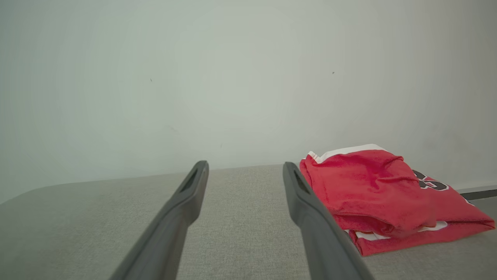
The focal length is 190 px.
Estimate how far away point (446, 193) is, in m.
0.258
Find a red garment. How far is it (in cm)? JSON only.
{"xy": [399, 211], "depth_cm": 20.3}
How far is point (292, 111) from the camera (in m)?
0.614
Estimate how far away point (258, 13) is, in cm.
52.9
